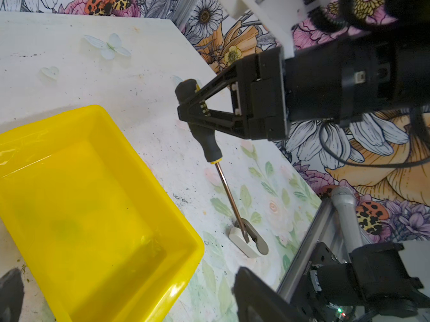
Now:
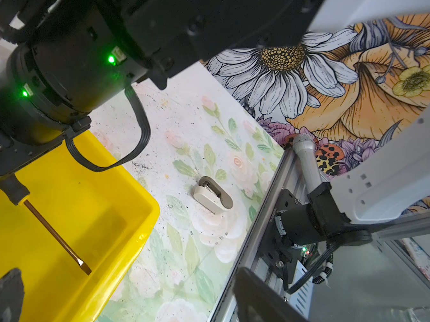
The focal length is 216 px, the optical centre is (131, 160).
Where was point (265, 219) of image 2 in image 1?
[299, 270]
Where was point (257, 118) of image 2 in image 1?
[294, 163]
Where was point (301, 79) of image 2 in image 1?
[345, 132]
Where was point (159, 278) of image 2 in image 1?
[193, 314]
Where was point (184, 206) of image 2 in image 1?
[219, 245]
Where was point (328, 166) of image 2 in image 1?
[369, 224]
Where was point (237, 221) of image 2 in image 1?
[271, 268]
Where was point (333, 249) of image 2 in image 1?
[372, 314]
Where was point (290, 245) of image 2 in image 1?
[325, 303]
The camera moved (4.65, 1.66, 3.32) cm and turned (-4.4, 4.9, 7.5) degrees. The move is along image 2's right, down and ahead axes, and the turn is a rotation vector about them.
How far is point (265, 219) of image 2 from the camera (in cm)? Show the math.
In image 1: (299, 270)
Lens distortion: small, but non-square pixels can throw off triangulation
Depth by eye ≈ 42.5 cm
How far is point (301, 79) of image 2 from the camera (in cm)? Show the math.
In image 1: (345, 132)
Lens distortion: small, but non-square pixels can throw off triangulation
Depth by eye ≈ 55.2 cm
